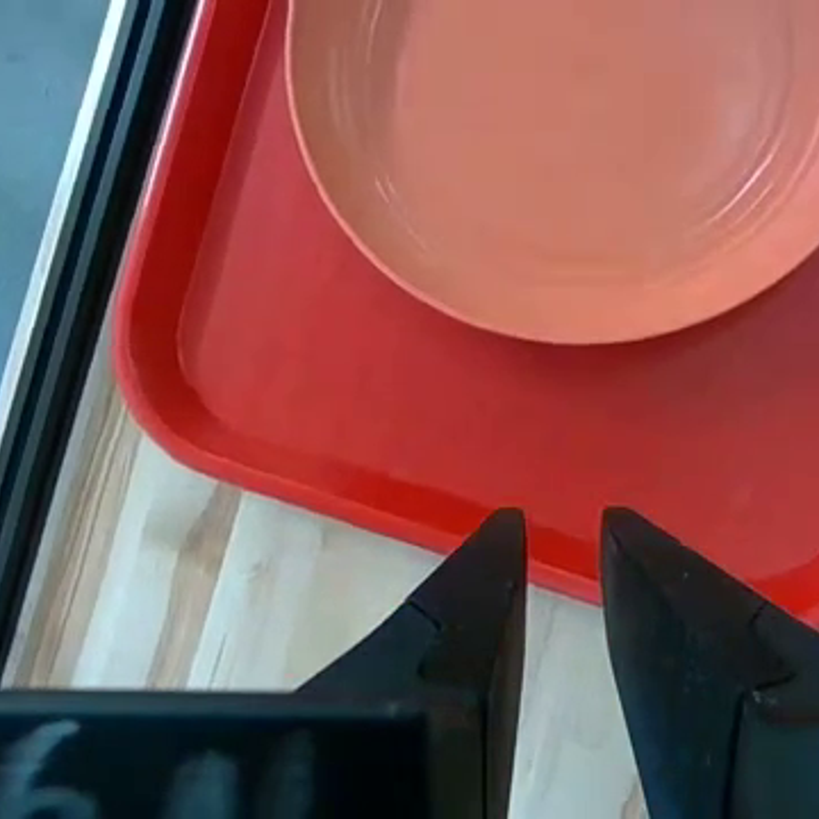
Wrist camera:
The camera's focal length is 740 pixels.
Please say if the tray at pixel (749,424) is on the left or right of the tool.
right
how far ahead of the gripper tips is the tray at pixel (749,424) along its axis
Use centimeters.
19.8
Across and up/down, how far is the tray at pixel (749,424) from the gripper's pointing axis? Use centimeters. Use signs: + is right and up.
(9.4, -5.5)
